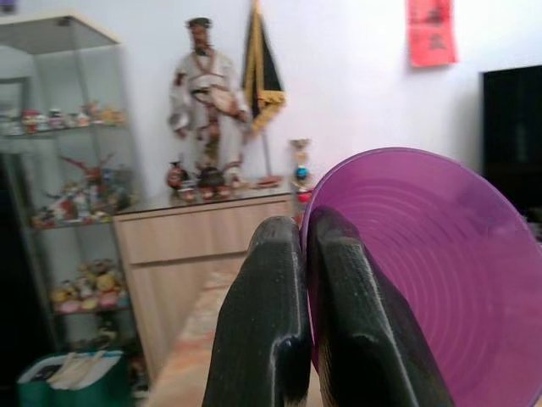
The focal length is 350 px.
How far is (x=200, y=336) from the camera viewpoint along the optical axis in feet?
2.050

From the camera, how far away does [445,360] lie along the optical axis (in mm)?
118

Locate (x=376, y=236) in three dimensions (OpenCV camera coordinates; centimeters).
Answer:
(4.3, 1.3, 14.4)

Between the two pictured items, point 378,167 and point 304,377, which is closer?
point 304,377

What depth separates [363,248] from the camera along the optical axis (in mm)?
73

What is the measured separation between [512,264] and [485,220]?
1.7cm

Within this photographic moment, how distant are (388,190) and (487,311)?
5.5 cm

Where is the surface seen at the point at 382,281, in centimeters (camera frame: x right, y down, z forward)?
(2.1, 1.5, 6.5)

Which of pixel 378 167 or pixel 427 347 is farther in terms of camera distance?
pixel 378 167

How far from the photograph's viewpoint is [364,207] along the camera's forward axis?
139 millimetres

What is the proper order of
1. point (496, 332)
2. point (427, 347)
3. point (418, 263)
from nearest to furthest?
point (427, 347) → point (496, 332) → point (418, 263)

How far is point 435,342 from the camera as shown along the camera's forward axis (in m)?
0.125

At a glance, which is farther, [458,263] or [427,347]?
[458,263]

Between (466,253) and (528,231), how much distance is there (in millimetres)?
23

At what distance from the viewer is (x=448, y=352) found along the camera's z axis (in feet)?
0.394

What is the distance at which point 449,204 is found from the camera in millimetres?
131

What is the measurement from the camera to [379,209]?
14.0cm

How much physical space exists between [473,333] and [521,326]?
0.049 ft

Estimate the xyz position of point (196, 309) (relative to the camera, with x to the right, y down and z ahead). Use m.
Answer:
(-0.164, 0.224, 0.731)

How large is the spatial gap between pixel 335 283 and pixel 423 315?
8.9 cm

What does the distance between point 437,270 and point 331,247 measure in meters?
0.085

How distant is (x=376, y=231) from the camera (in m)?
0.143

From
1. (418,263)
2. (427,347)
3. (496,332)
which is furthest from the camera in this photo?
(418,263)
